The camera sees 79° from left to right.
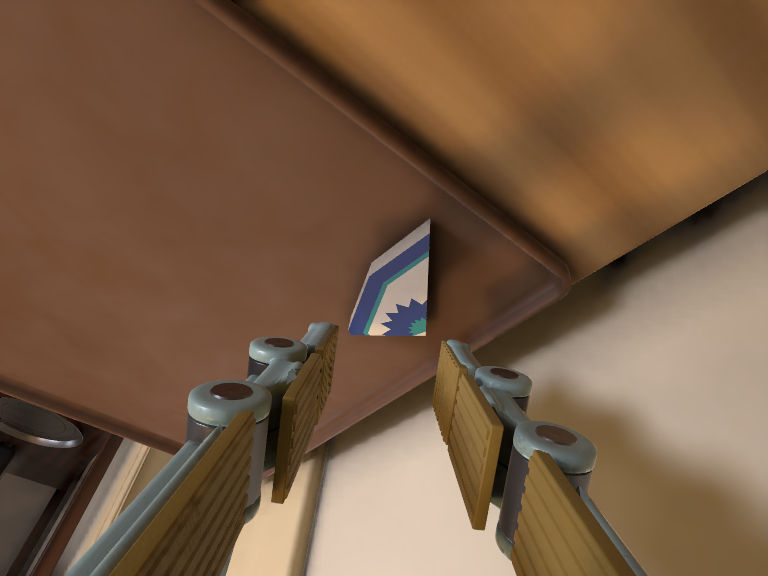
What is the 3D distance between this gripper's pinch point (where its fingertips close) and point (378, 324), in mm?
60

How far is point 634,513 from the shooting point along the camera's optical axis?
18.4 cm

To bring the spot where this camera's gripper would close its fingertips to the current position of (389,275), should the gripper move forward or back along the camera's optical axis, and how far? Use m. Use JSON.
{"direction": "forward", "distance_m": 0.030}

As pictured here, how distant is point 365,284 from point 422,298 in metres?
0.030

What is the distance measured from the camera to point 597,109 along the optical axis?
0.579ft

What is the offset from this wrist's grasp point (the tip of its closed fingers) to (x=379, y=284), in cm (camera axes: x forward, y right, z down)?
(3.5, -0.3, -4.2)

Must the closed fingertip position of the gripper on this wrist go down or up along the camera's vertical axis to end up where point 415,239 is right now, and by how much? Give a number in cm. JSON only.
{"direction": "up", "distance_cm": 6.2}

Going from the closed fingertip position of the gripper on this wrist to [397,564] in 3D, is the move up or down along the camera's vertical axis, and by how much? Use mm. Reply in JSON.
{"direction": "down", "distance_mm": 121}

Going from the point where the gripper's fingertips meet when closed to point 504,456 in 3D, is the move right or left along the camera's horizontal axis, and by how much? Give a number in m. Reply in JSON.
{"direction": "right", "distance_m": 0.035}

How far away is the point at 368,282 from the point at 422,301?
0.029m

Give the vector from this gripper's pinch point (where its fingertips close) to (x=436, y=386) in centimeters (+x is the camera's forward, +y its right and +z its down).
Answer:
(1.9, 2.3, 0.6)

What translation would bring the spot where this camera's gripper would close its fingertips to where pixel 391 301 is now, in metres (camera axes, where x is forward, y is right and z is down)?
(0.043, 0.003, -0.033)

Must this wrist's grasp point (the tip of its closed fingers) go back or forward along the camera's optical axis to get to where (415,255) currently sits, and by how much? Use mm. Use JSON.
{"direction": "forward", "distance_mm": 20}

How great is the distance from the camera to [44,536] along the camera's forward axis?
191.5 centimetres

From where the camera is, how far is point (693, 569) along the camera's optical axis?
0.160m

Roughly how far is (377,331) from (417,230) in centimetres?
6.8

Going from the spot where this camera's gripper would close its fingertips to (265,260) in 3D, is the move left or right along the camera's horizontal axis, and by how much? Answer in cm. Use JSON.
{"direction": "left", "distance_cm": 6.3}

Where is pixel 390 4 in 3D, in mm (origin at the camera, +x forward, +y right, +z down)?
(159, 2, -97)

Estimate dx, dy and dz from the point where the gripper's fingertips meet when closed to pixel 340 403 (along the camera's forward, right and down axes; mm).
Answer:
(142, -32, 44)

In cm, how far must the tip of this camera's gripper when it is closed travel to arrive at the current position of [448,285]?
7.1
